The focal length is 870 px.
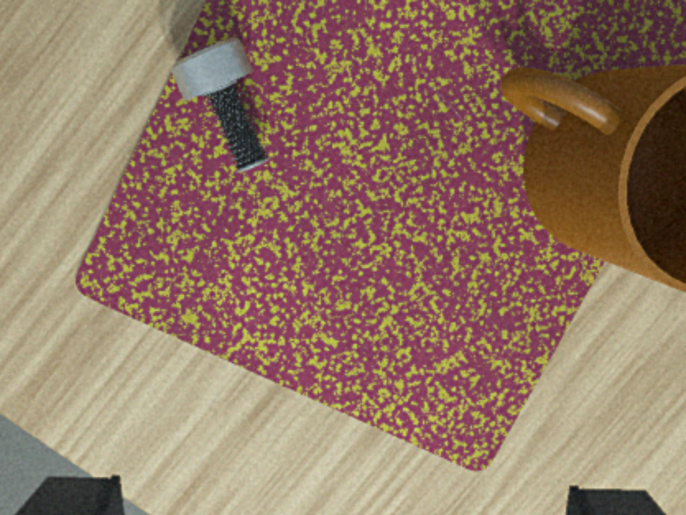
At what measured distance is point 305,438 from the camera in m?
0.406

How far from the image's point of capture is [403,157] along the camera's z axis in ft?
1.274

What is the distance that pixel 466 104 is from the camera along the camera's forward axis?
1.276 ft

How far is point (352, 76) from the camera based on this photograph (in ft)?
1.242

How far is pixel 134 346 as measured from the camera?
38.5 centimetres

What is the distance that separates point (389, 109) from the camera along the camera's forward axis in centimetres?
38.4

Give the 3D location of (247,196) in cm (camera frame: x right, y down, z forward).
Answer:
(-4.2, -2.7, 38.0)

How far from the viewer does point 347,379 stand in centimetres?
40.3

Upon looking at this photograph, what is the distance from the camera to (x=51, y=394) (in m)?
0.382

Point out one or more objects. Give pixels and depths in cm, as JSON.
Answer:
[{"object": "bolt", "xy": [217, 83], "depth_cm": 34.0}]
